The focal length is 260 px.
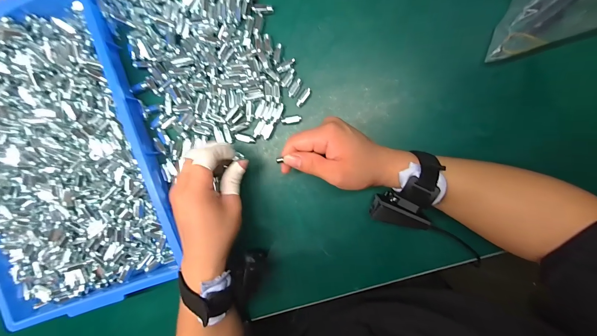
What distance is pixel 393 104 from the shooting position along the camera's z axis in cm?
35.7

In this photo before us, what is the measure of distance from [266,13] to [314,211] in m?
0.279

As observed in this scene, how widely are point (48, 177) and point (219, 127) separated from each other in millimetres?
237

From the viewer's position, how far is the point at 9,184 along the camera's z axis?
366mm

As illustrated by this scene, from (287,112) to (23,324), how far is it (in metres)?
0.495

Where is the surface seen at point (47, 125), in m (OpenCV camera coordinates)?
(-0.341, -0.057, 0.358)

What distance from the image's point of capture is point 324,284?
376 mm

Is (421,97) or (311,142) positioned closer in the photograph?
(311,142)

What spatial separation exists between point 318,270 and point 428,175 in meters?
0.200

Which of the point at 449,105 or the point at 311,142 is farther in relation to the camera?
the point at 449,105

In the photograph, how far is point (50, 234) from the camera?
37.2cm

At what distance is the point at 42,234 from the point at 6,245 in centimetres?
5.0

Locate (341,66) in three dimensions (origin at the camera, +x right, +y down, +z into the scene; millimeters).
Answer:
(58, -137, 356)

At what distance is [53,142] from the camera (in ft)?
1.174

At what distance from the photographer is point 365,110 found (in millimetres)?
359

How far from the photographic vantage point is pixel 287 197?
373 mm

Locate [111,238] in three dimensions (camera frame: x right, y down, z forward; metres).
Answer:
(-0.258, 0.097, 0.364)

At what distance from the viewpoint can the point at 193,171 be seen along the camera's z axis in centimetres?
27.8

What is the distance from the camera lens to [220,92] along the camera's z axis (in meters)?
0.364

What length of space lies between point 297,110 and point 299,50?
8.1 centimetres
